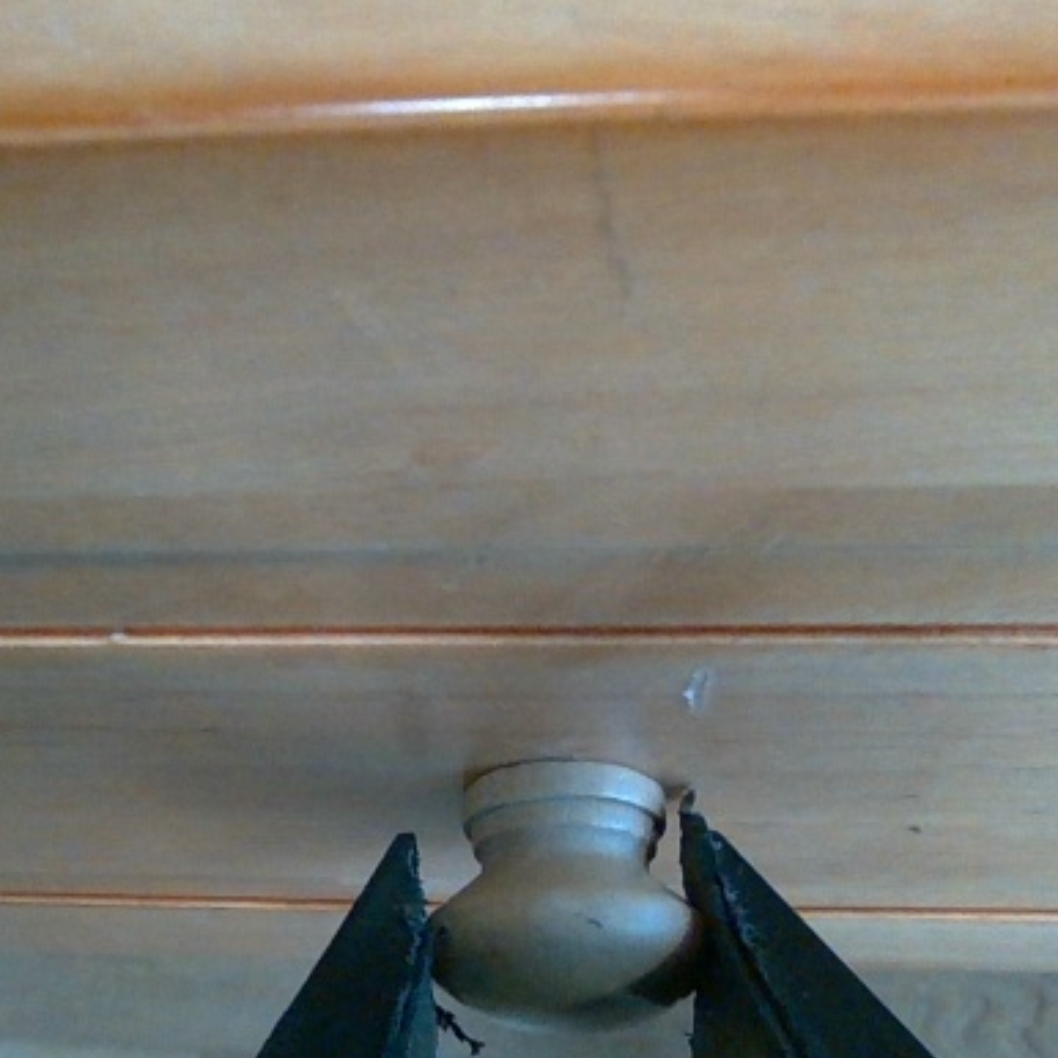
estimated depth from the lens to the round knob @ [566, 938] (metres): 0.08
